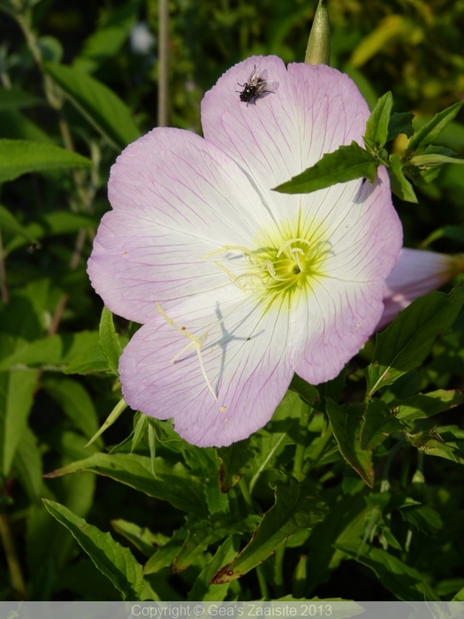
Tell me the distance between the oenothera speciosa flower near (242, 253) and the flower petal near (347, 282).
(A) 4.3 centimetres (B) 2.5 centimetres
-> B
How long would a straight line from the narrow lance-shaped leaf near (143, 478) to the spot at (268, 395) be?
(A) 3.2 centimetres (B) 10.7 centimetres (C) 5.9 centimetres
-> A
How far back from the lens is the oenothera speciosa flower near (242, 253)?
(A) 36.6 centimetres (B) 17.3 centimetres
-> B
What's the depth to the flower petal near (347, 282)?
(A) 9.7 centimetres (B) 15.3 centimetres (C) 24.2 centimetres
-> B
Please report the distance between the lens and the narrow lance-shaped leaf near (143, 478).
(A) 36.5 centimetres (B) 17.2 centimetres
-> B
